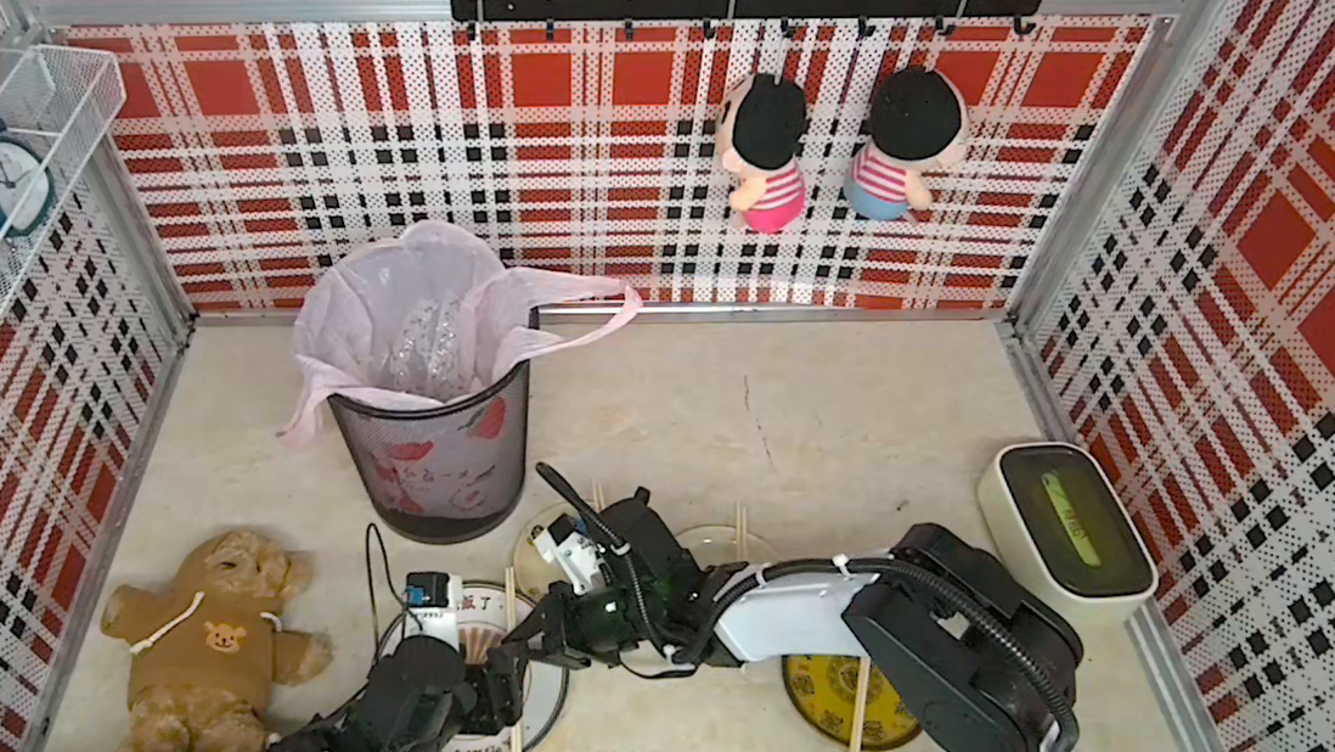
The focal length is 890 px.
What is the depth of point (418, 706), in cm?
65.9
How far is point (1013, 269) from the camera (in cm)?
122.3
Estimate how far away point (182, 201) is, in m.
1.129
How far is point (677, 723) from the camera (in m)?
0.880
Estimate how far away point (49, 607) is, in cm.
97.4
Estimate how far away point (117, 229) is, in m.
1.110
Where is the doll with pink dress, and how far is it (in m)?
(764, 170), 0.988 m
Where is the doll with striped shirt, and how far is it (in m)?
(885, 180), 1.006 m
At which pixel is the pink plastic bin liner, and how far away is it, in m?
(420, 316), 0.982 m
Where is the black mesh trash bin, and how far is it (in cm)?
(454, 471), 89.3 cm
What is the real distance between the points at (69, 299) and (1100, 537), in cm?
117.0
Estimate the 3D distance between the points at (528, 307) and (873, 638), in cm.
46.8
